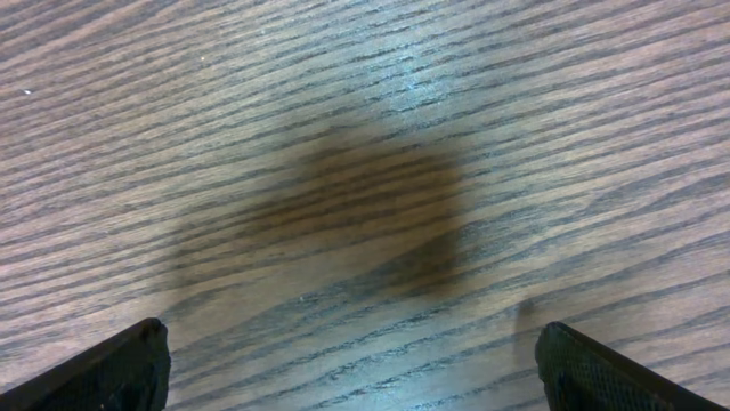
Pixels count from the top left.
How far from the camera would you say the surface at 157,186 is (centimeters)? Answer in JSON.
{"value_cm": 11.0}
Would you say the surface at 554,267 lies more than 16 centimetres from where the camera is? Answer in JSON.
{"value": false}
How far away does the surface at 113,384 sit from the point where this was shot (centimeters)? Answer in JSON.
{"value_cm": 7.3}
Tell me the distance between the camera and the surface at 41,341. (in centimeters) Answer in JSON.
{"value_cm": 11.9}
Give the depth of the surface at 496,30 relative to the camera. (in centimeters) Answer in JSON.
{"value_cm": 9.9}
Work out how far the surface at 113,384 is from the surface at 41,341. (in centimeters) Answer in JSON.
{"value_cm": 7.1}
